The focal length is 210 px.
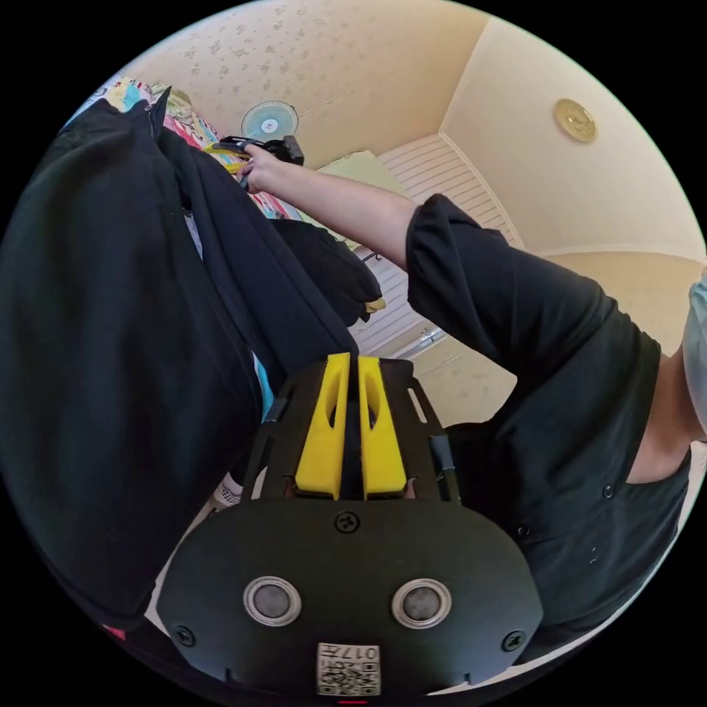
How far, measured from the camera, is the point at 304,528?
0.044 metres

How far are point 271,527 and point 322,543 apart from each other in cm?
1.5

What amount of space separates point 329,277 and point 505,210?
3.128 meters

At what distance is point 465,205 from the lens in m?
1.988

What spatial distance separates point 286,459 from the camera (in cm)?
6.7

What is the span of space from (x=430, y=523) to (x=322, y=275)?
1.872ft

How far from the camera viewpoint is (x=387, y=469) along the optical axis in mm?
67

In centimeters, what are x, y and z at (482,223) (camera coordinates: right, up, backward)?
(163.1, 181.1, -203.2)

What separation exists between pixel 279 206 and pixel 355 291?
880 mm

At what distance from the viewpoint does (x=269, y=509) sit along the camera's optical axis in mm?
47

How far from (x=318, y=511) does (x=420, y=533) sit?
1.12 inches

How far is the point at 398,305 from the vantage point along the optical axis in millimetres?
2609

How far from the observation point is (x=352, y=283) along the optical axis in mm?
572

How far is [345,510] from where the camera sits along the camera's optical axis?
4.9 centimetres

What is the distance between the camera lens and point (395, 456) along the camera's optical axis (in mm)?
70

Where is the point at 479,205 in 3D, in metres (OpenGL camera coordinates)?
(1.609, 2.071, -1.956)

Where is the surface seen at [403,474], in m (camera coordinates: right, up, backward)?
(0.016, -0.039, -0.065)
